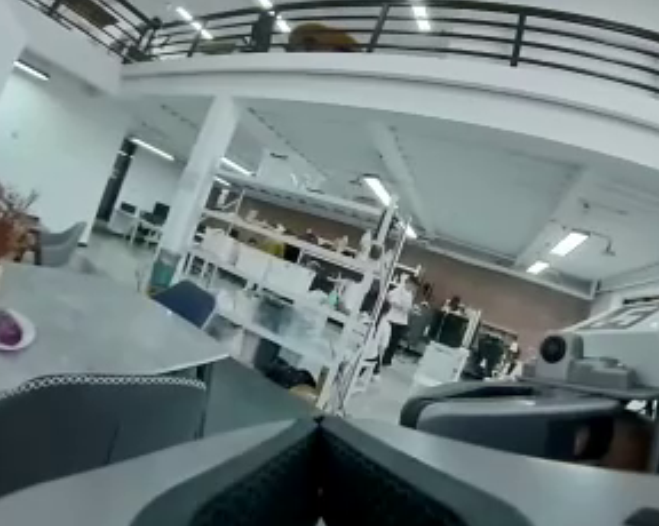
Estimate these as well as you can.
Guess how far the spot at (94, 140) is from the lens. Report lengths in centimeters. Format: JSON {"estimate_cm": 522.4}
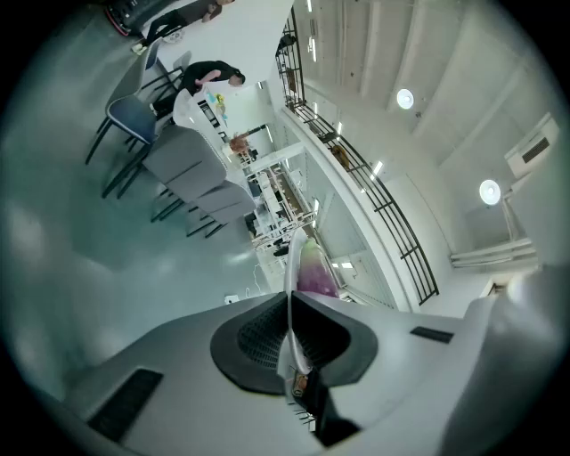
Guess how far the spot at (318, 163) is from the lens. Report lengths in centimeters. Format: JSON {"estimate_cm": 353.2}
